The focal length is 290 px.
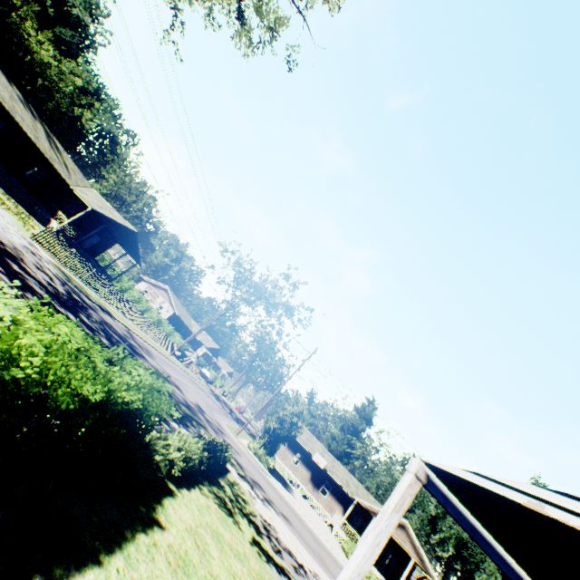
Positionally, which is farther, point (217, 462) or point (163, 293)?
point (163, 293)

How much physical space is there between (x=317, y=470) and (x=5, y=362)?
43811mm

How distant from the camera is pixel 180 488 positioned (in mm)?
7992

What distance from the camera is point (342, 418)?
53500 millimetres

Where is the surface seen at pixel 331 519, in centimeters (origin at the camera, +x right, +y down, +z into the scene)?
(512, 2852, 3600)

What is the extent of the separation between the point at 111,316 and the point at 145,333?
10461mm

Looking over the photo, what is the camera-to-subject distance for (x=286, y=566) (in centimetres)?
1045

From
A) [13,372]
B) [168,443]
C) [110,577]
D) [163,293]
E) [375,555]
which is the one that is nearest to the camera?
[13,372]

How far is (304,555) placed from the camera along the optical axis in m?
13.8

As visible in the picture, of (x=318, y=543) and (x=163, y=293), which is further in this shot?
(x=163, y=293)

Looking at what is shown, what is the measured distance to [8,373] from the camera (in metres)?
2.32

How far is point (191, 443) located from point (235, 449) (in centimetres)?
1451

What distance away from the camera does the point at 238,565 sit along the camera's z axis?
7301 mm

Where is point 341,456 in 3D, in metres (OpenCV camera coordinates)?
(8.82, 28.65, 49.97)

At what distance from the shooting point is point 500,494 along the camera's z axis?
4.24 metres

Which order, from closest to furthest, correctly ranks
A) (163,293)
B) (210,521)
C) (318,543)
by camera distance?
1. (210,521)
2. (318,543)
3. (163,293)

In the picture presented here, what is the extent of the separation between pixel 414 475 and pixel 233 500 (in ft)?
27.9

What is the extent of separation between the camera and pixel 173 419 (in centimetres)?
1262

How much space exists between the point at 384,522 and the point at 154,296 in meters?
58.2

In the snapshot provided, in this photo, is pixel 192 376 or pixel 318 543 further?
pixel 192 376

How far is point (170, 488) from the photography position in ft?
24.5

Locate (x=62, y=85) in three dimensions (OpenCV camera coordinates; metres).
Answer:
(-38.76, -34.75, 49.31)

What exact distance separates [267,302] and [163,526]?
34248 millimetres
